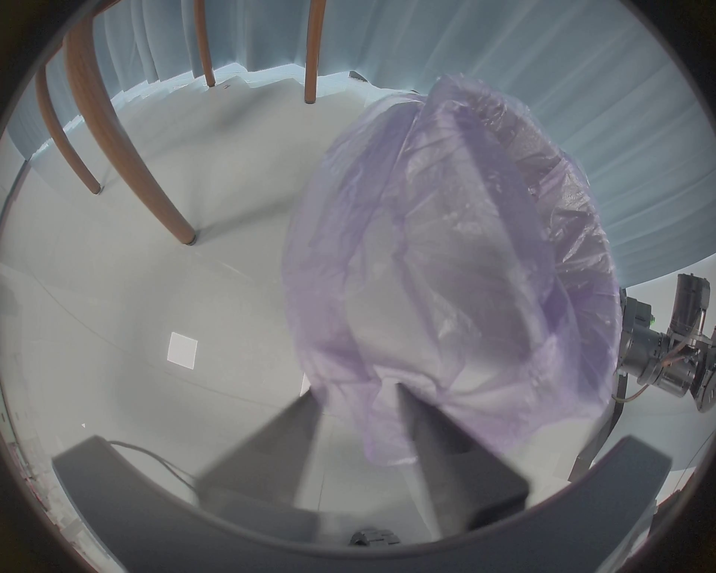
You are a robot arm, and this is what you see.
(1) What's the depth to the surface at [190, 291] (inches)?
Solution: 8.7 inches.
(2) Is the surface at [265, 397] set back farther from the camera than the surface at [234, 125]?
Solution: No.
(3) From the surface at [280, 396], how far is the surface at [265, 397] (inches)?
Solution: 0.8 inches.
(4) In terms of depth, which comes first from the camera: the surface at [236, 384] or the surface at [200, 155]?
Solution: The surface at [236, 384].
